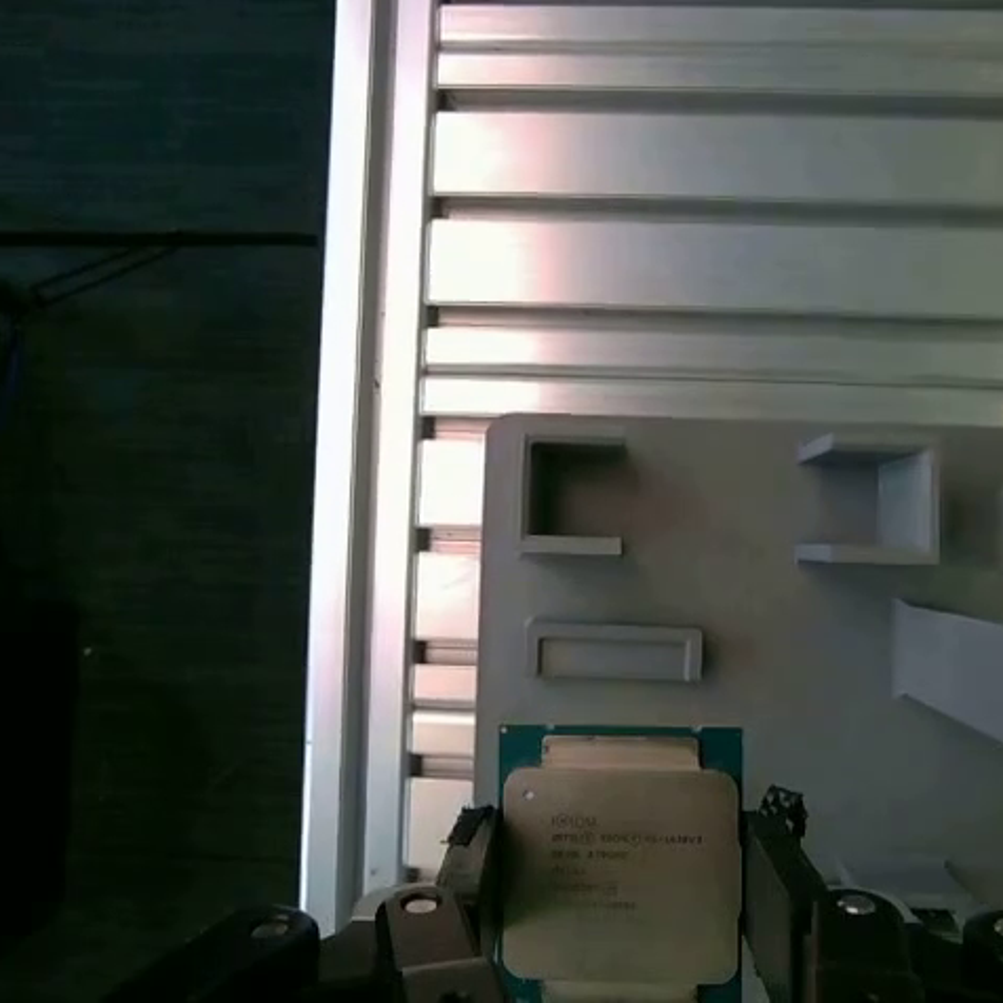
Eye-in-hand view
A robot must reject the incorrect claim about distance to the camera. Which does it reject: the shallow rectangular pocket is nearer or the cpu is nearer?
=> The shallow rectangular pocket is nearer
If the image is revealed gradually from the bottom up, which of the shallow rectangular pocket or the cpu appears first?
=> The cpu
